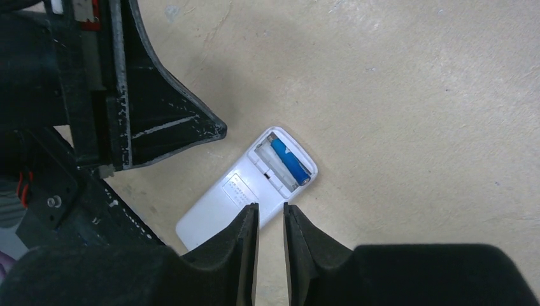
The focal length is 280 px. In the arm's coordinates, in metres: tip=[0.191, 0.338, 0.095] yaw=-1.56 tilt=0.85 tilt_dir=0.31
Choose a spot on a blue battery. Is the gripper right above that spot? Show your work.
Blue battery: at (287, 157)
Spot straight below the gripper: (300, 190)
Gap right in the picture ≈ -0.009 m
Gap up in the picture ≈ 0.024 m
Picture right, in the arm's axes = (cos(yaw), sin(yaw)) = (cos(-1.56), sin(-1.56)) = (0.011, -1.000)
Picture up, in the arm's axes = (-sin(yaw), cos(yaw)) = (1.000, 0.011)
Move = gap right × picture right + gap up × picture up = -0.009 × (0.011, -1.000) + 0.024 × (1.000, 0.011) = (0.024, 0.009) m
New position = tip + move = (0.191, 0.338) + (0.024, 0.009) = (0.215, 0.347) m
Length of the move = √(0.024² + 0.009²) = 0.026 m
Lined up (within 0.02 m)? 0.026 ≥ 0.02, so no
